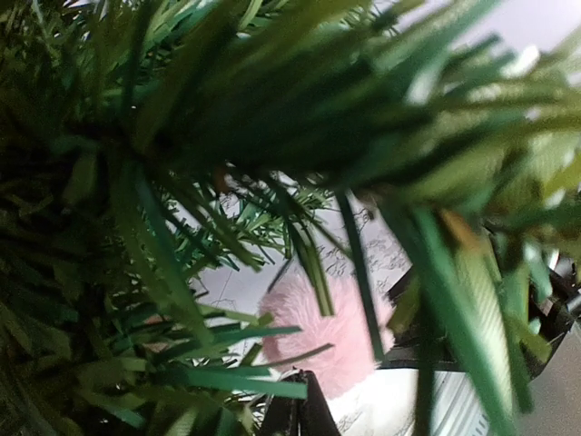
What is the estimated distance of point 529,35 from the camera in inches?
13.19

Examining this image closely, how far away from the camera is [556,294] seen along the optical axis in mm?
101

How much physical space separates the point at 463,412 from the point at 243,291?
31.3cm

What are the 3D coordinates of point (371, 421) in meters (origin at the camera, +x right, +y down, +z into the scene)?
(0.077, 0.201, 0.263)

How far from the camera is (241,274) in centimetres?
30.3

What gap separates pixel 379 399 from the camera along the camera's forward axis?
0.277m

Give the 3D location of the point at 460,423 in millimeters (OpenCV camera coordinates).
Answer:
(204, 248, 287)

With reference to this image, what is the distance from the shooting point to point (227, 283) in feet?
0.960

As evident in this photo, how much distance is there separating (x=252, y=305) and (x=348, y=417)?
0.148 metres

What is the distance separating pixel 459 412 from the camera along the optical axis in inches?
11.57

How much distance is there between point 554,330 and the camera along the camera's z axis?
3.86 inches

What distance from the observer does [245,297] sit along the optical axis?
292 mm

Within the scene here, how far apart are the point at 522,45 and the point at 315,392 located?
577 mm

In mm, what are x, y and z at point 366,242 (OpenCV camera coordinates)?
(87, 23, 373)

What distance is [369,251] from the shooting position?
368mm
